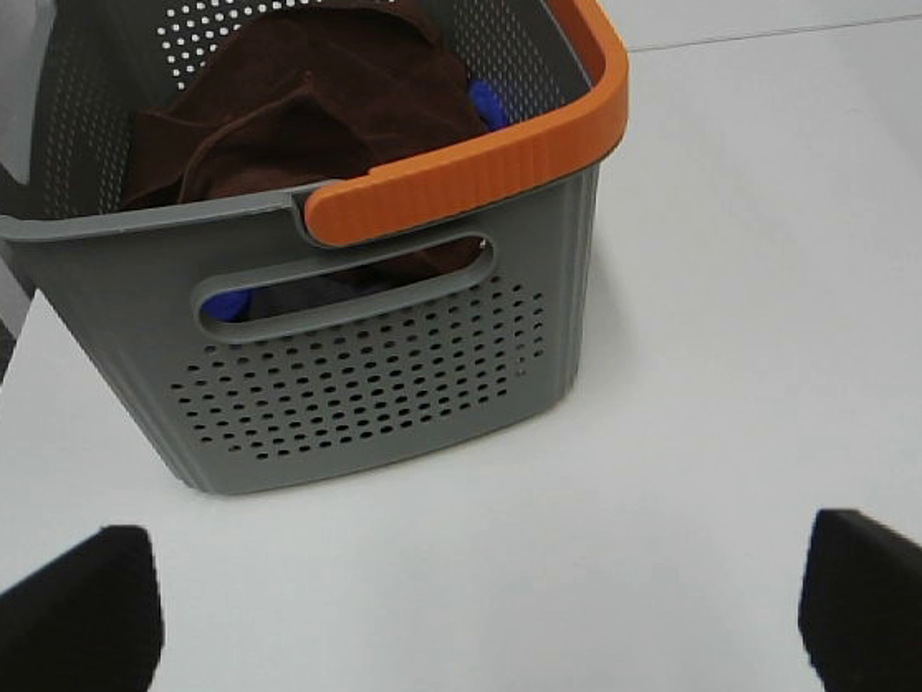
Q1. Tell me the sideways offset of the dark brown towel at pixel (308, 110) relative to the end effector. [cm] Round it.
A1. Left by 9 cm.

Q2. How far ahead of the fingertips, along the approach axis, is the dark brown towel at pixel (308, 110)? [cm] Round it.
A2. 38 cm.

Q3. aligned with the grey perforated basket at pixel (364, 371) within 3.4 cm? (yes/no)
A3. No.

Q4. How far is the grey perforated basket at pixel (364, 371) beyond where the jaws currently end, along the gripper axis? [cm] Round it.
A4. 24 cm.

